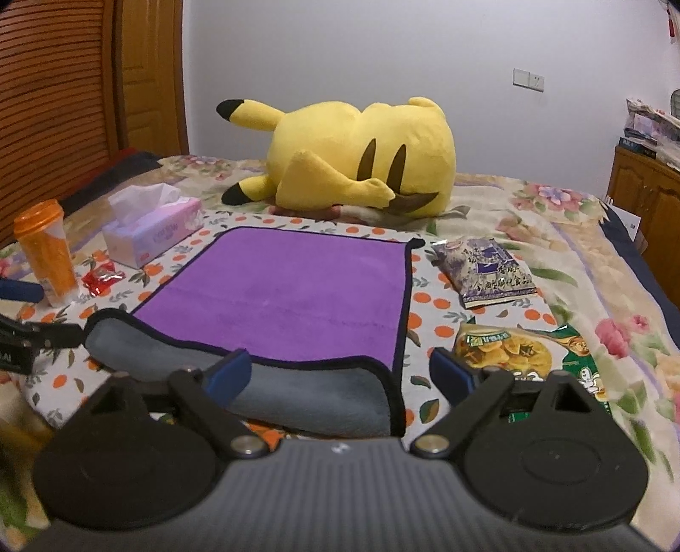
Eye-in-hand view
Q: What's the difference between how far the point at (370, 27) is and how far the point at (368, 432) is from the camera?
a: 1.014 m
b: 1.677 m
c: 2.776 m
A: a
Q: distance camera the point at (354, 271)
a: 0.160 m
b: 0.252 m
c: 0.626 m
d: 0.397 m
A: d
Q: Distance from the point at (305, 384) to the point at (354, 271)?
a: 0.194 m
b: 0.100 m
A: a
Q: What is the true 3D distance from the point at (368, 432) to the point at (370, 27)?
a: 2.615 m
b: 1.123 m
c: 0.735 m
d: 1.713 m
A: d
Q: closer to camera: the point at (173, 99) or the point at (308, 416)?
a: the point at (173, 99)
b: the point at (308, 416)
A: b
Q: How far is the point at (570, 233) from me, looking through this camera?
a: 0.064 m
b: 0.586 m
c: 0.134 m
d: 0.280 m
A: b
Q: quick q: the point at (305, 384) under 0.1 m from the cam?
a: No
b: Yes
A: a
